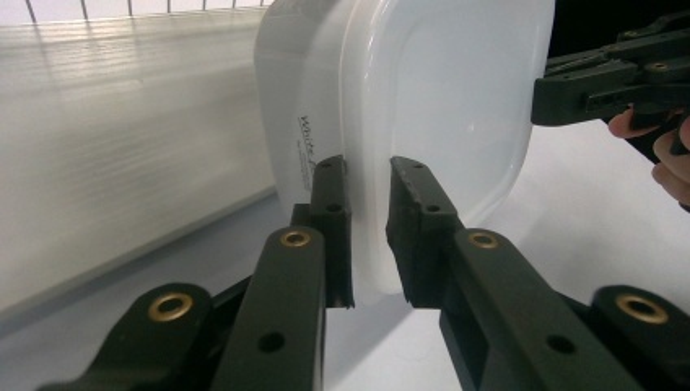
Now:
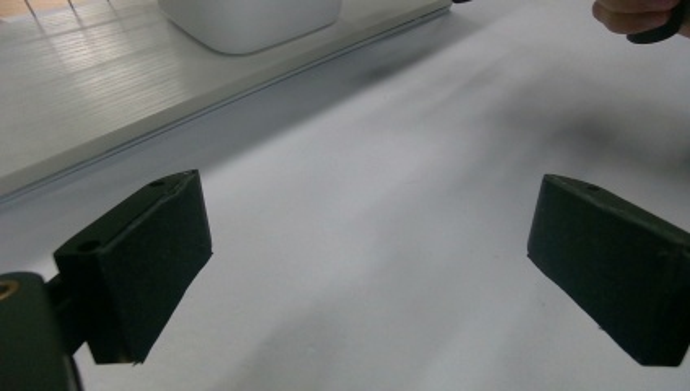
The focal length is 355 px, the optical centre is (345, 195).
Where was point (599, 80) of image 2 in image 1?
[581, 230]
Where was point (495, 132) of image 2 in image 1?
hidden
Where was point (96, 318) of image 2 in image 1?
on the gripper
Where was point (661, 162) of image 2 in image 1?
hidden
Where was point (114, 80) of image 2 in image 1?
[89, 170]
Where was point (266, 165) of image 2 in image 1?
hidden
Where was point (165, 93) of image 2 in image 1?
[157, 206]
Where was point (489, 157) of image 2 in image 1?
hidden
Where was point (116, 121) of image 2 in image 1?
[89, 250]
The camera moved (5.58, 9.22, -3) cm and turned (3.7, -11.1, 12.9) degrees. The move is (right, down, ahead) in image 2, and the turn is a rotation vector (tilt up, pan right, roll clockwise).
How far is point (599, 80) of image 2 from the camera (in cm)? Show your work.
In image 1: (581, 230)
Lens distortion: small
With the camera's turn undone = (581, 230) rotated by (-3.7, 11.1, -12.9) degrees = (703, 189)
Shift in y = 189 − 80 = 109 px
Pixels from centre = 189 − 195 = -6 px
Depth = (focal length × move down − pixels from centre × move ahead) / shift = (355 × 9.22 − (-6) × (-3)) / 109 = (3273.1 − 18) / 109 = 3255.1 / 109 = 29.9 cm
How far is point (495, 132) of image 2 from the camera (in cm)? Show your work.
In image 1: hidden, so can't triangulate
Depth ≈ 23.7 cm
